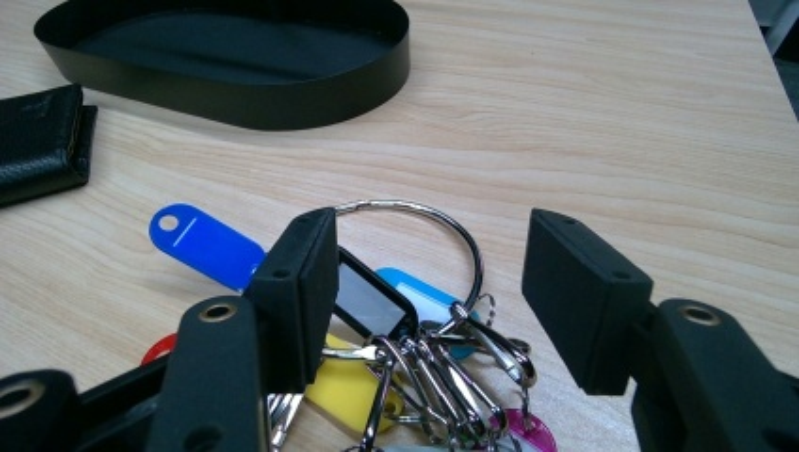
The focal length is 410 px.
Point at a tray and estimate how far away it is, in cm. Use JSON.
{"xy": [234, 57], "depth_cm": 31.0}
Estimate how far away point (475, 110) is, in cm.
25.0
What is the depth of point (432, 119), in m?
0.244
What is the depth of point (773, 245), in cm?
17.2
